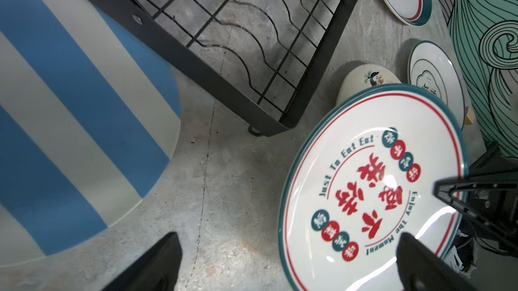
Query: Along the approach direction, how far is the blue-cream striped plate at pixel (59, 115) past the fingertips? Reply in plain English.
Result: Moving straight along its axis, the tool tip reaches the level of the blue-cream striped plate at pixel (59, 115) after 4.1 inches.
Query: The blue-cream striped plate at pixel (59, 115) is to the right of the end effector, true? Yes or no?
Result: no
